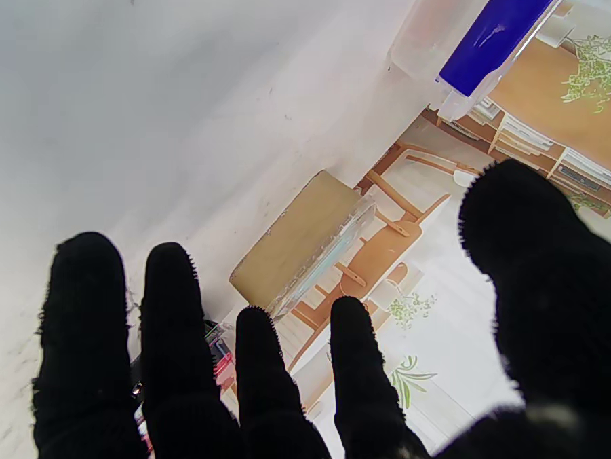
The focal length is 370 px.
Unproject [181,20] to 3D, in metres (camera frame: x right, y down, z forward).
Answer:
(-0.040, -0.067, 0.119)

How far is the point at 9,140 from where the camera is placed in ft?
0.330

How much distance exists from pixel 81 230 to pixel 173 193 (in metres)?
0.046

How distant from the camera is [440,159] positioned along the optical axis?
2.353 feet

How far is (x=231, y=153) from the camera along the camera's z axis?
0.202 metres

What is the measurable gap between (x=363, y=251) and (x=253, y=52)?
51.4cm

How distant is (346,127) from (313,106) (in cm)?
9.8

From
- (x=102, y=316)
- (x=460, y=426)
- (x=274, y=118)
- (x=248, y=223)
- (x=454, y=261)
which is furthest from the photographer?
(x=454, y=261)

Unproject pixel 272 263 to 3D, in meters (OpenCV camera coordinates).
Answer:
(-0.031, 0.032, 0.350)

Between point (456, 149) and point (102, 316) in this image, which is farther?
point (456, 149)

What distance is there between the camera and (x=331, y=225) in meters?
0.349

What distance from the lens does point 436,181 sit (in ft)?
2.307

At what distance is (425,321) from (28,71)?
0.591 metres

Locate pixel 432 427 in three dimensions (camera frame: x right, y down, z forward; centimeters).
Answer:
(18.3, 28.5, 52.7)

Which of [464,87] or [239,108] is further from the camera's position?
[464,87]

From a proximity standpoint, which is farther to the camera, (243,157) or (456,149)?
(456,149)

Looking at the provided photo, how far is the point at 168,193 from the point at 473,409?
54.9 centimetres

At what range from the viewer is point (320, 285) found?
0.621 metres

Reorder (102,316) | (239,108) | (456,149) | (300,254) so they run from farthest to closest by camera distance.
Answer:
(456,149) → (300,254) → (239,108) → (102,316)

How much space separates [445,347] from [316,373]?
20.5cm

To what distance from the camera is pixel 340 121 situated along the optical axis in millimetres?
311

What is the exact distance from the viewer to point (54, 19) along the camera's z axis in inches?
3.57

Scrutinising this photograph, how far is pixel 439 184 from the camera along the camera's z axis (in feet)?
2.297
